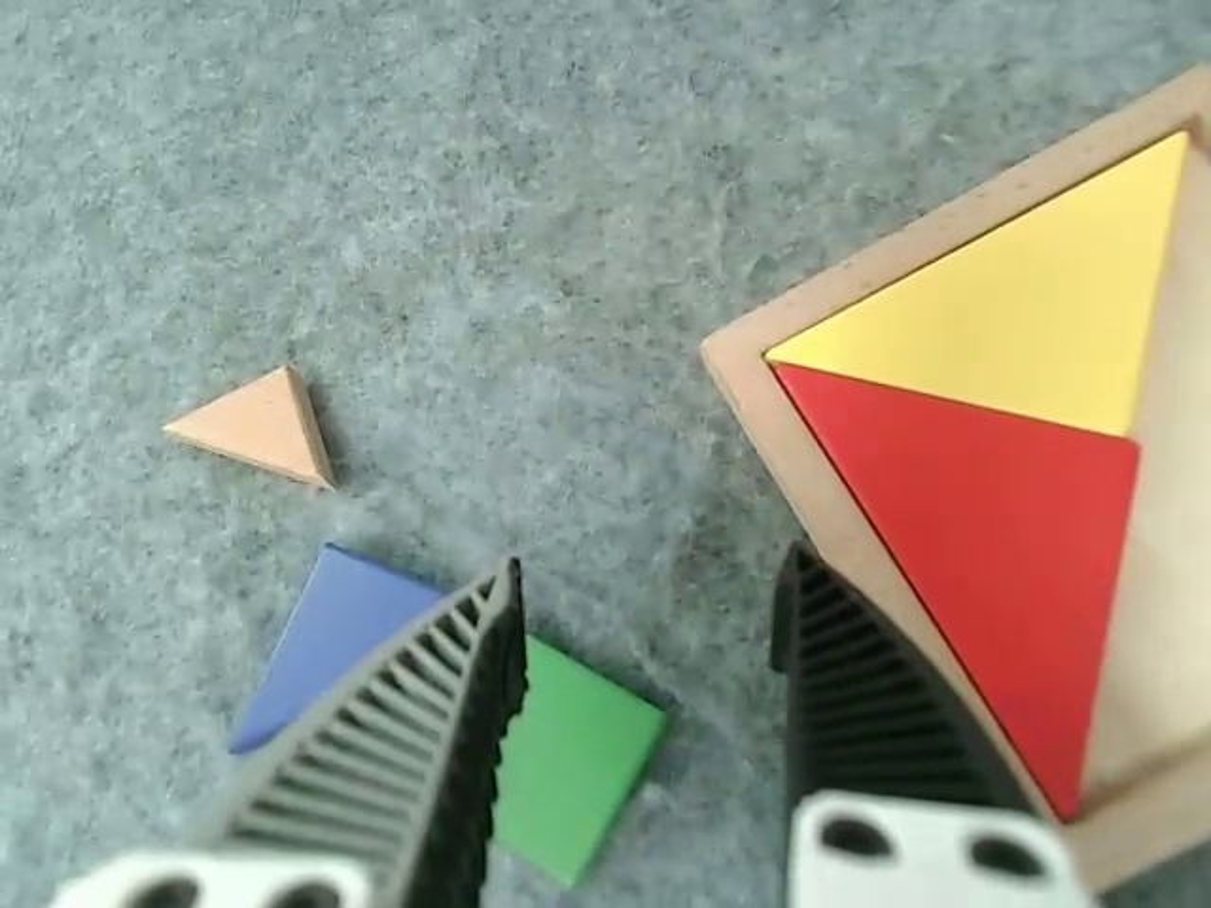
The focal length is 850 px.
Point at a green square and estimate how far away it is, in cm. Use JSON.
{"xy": [581, 736], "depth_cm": 15.6}
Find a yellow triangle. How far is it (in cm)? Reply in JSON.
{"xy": [1024, 322], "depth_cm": 16.4}
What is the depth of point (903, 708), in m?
0.09
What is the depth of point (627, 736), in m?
0.15
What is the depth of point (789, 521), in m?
0.17
